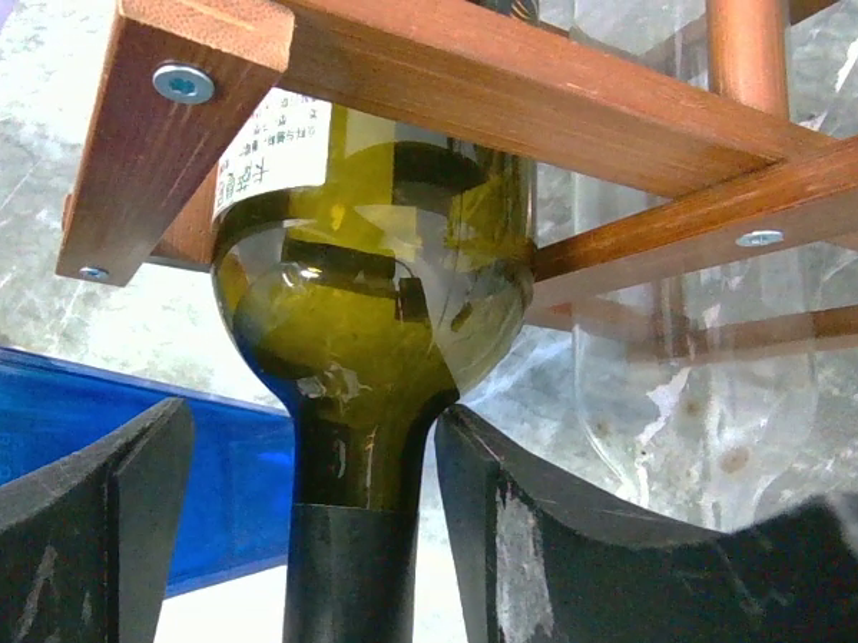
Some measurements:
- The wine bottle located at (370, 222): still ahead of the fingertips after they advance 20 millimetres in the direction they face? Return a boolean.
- false
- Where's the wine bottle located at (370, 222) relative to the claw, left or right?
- To center on the wine bottle located at (370, 222), the arm must translate right.
